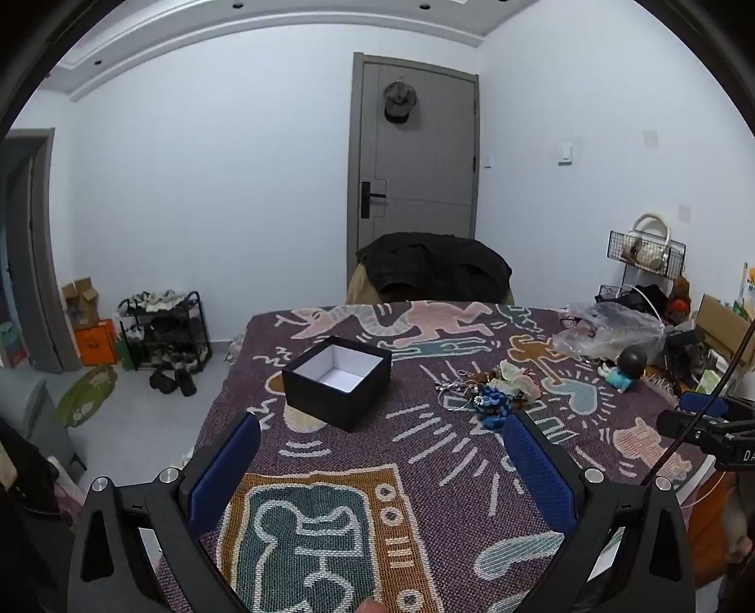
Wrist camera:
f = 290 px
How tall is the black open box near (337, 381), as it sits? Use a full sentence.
In this pose, the height of the black open box near (337, 381) is 0.058 m.
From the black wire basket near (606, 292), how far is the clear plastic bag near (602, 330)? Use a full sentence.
The straight-line distance between the black wire basket near (606, 292) and the clear plastic bag near (602, 330) is 0.456 m.
